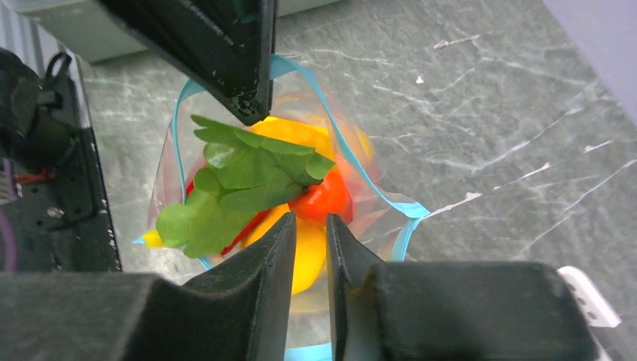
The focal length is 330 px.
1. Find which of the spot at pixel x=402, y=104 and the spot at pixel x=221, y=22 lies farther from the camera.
the spot at pixel x=402, y=104
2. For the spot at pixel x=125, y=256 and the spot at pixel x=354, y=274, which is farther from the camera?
the spot at pixel x=125, y=256
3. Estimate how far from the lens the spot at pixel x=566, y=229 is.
about 40.9 cm
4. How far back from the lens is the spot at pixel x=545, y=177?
about 43.0 cm
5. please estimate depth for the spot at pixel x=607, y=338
about 37.1 cm
